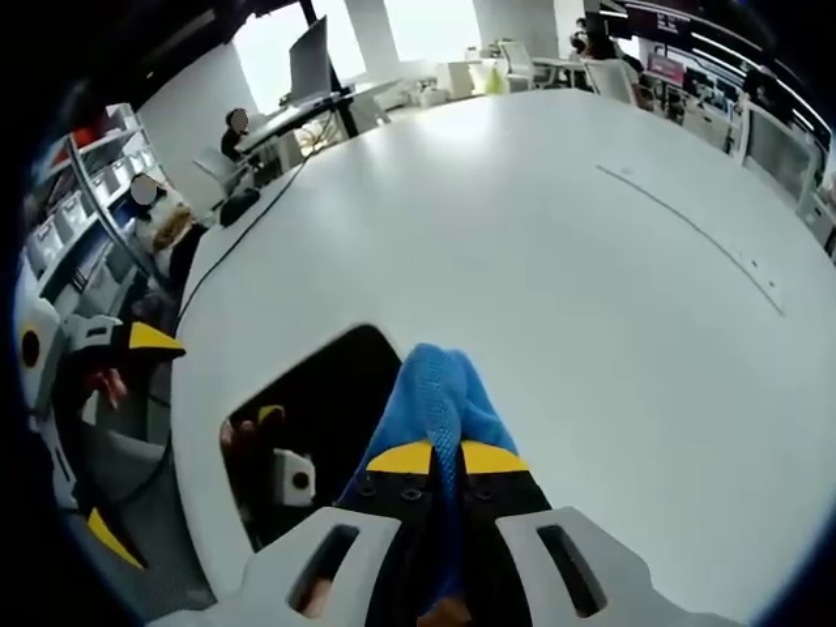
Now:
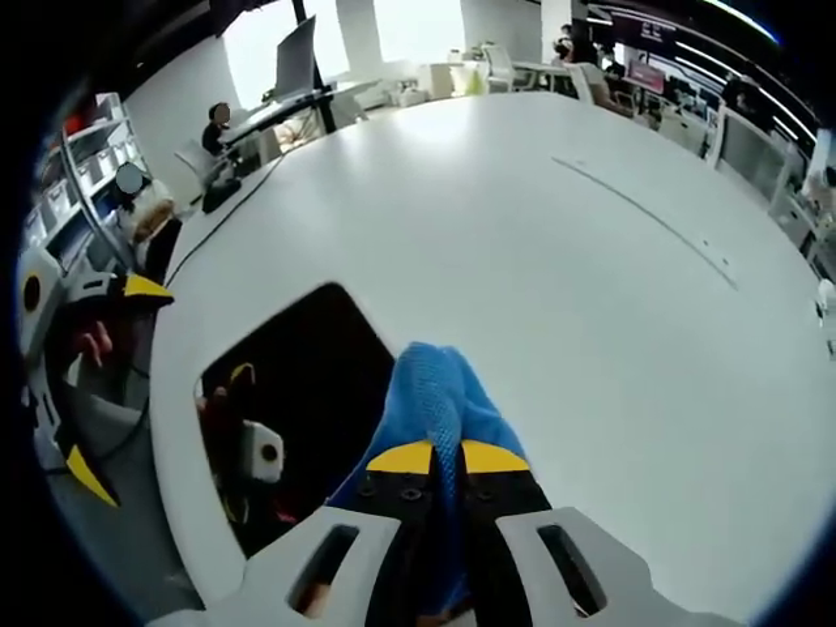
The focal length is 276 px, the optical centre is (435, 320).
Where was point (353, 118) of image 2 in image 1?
[374, 119]
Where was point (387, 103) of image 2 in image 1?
[407, 103]
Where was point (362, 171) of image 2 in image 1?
[387, 179]
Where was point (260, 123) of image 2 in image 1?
[278, 128]
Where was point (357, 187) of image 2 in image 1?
[383, 196]
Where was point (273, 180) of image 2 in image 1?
[295, 188]
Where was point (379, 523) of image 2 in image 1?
on the gripper
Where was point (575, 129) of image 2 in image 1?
[604, 128]
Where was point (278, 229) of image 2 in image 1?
[301, 243]
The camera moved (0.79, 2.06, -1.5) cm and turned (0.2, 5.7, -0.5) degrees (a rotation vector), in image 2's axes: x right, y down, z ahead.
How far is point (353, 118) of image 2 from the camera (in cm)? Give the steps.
In image 1: (374, 119)
Lens distortion: too large to triangulate
Depth ≈ 155.3 cm
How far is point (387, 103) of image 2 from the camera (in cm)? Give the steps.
In image 1: (407, 103)
Lens distortion: too large to triangulate
Depth ≈ 361.9 cm
